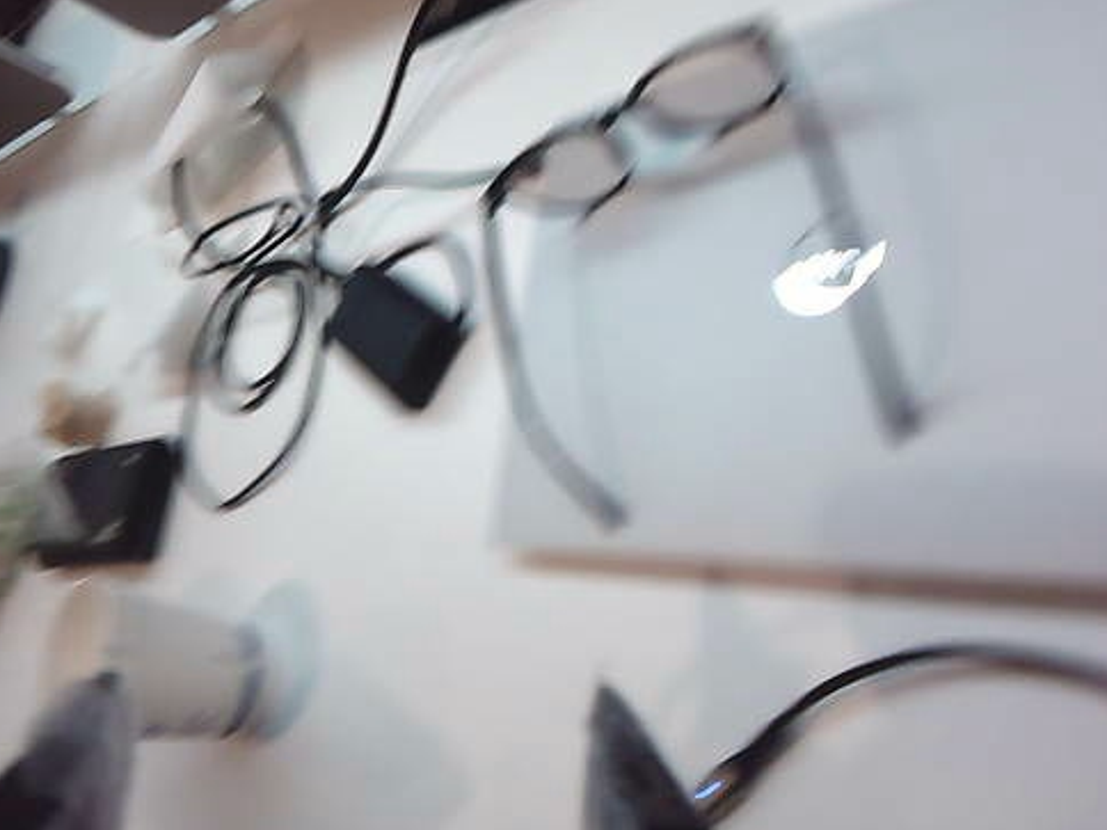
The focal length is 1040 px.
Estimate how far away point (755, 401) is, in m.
0.347
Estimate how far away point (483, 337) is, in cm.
49.5
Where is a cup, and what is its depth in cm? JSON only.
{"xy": [188, 664], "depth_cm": 49.2}
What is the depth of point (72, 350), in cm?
93.3
